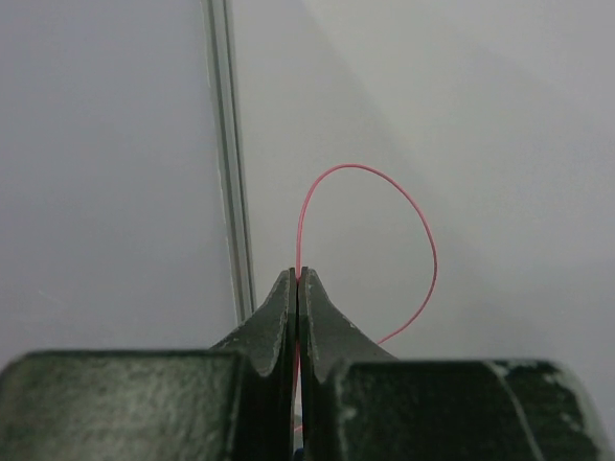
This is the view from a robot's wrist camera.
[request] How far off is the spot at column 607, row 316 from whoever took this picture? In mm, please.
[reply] 547 mm.
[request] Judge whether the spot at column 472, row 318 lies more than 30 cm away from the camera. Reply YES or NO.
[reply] YES.
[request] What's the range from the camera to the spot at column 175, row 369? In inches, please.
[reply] 1.3 in.
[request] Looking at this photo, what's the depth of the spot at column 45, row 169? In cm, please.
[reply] 40.2 cm.
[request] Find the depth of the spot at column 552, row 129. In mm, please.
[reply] 488 mm.
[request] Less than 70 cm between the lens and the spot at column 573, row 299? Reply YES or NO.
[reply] YES.
